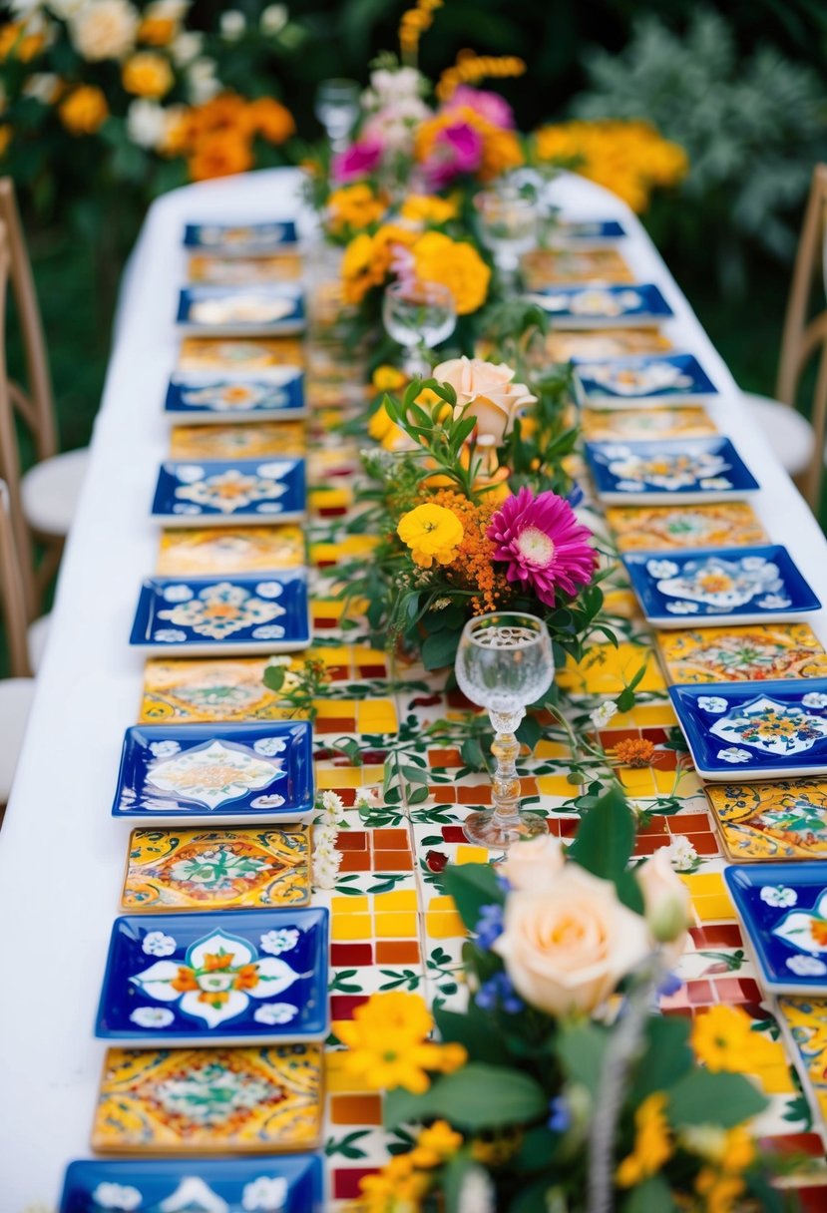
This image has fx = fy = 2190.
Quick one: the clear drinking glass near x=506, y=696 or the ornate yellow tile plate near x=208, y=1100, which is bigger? The clear drinking glass.
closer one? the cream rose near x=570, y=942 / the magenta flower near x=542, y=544 The cream rose.
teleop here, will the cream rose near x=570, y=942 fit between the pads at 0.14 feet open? Nope.
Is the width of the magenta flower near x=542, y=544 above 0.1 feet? Yep.
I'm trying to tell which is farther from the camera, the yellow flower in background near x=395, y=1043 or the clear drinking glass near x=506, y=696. The clear drinking glass.
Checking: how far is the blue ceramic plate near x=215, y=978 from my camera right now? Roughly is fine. Roughly 5 feet.
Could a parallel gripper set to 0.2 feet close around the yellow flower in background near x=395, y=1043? Nope.
